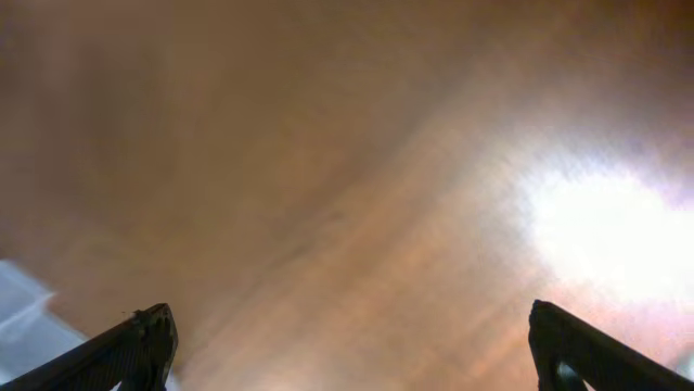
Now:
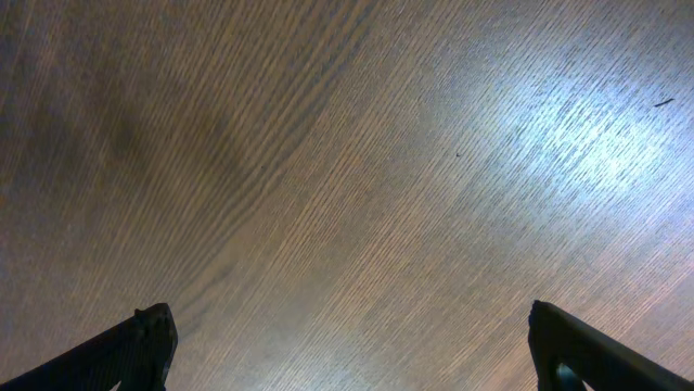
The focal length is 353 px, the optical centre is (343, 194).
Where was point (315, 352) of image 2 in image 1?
[376, 285]
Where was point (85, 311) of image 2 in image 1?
[230, 220]
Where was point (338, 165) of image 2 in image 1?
[424, 149]
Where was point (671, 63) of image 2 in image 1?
[641, 121]
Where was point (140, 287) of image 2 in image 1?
[272, 209]
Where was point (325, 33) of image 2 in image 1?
[433, 67]
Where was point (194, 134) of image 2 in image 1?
[341, 112]
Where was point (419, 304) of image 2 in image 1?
[457, 261]
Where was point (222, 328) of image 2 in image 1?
[317, 252]
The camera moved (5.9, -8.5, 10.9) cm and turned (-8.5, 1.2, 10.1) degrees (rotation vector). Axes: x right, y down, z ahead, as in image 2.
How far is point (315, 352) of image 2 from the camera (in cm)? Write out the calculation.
Same point in image 1: (376, 285)
Lens distortion: small
With the camera's turn undone = (376, 285) rotated by (8.5, -1.2, -10.1) degrees = (378, 225)
Disparity in y = 225 - 352 = -127 px
Pixels from centre = 225 - 194 = 31 px
Depth = (focal length * move down - pixels from centre * move ahead) / disparity = (353 * (-8.5) - 31 * 10.9) / (-127) = (-3000.5 - 337.9) / (-127) = -3338.4 / (-127) = 26.3 cm
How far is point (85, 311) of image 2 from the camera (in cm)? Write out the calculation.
Same point in image 1: (230, 220)
Lens distortion: small
With the camera's turn undone = (230, 220) rotated by (8.5, -1.2, -10.1) degrees = (224, 188)
Disparity in x = 224 - 85 = 139 px
Pixels from centre = 224 - 343 = -119 px
Depth = (focal length * move right - pixels from centre * move ahead) / disparity = (353 * 5.9 - (-119) * 10.9) / 139 = (2082.7 - (-1297.1)) / 139 = 3379.8 / 139 = 24.3 cm
